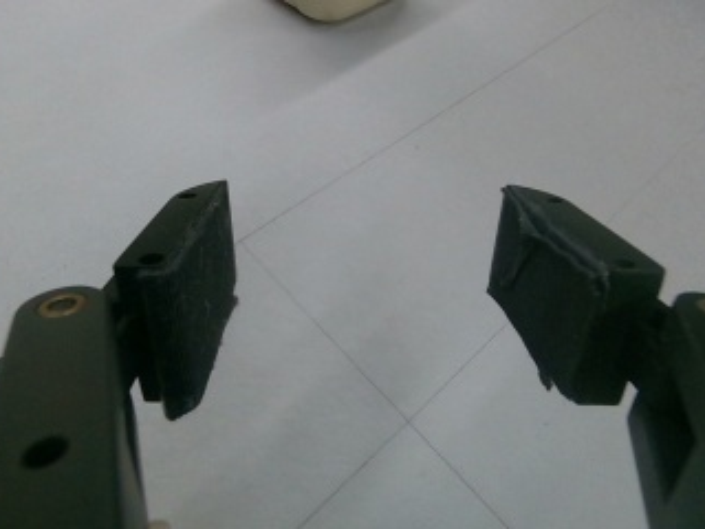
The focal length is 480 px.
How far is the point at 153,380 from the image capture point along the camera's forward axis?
84 mm

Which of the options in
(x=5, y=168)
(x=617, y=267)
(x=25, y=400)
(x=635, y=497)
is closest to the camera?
(x=25, y=400)

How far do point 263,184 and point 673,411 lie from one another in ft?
0.554

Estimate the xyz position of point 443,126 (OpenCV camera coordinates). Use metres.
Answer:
(0.044, -0.067, 0.234)

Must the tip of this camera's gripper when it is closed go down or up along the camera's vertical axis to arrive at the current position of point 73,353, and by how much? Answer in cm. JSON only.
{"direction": "down", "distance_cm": 1.7}

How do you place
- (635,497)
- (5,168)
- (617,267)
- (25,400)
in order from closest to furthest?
(25,400)
(617,267)
(635,497)
(5,168)

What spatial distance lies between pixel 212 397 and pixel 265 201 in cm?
8.4

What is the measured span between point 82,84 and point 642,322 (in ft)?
0.837

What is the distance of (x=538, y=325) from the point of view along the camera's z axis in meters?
0.097

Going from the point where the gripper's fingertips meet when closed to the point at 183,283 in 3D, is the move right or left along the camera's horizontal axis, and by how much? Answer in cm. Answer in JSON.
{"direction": "left", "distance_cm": 2.9}

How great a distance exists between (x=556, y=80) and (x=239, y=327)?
0.213m

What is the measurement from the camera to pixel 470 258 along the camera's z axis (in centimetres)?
19.3

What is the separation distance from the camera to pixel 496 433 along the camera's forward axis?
15.7 cm

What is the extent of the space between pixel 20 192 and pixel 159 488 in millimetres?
137

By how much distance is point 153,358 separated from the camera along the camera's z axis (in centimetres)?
8.2

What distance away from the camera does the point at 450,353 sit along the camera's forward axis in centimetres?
17.0

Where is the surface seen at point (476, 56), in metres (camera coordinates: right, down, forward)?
(0.068, -0.115, 0.266)

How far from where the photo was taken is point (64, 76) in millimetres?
233

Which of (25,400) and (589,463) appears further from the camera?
(589,463)

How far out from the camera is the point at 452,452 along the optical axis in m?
0.153

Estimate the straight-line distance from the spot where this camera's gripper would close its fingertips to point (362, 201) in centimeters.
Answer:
9.9

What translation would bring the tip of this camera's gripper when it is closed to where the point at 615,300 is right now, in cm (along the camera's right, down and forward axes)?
(4.3, 1.1, -2.8)

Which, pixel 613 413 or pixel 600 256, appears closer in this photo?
pixel 600 256

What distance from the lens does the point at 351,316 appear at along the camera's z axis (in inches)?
6.91

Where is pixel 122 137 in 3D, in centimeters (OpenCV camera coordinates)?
(-10.5, -5.8, 21.3)

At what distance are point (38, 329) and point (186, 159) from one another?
0.154 m
